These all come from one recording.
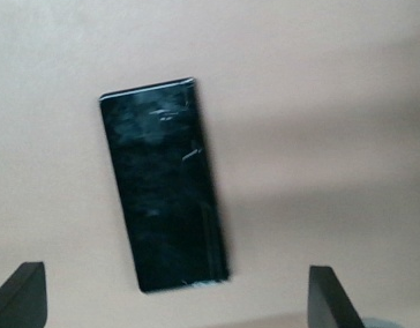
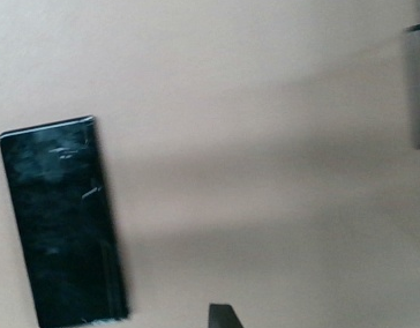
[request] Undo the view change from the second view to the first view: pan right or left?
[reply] right
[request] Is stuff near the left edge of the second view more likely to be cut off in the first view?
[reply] no
